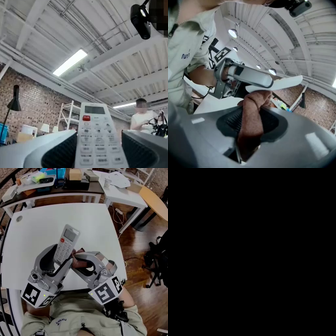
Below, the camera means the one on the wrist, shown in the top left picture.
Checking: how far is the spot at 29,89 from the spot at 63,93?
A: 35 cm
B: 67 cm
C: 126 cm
C: 126 cm
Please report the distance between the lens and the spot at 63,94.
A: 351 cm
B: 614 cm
A: 351 cm
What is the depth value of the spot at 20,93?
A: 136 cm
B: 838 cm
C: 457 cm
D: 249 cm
D: 249 cm
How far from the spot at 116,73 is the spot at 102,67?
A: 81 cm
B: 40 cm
A: 81 cm
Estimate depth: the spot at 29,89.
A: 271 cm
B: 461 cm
A: 271 cm
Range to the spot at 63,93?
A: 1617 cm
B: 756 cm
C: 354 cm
C: 354 cm
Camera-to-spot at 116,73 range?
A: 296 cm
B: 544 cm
A: 296 cm
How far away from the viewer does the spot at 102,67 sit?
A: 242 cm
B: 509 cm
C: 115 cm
A: 242 cm
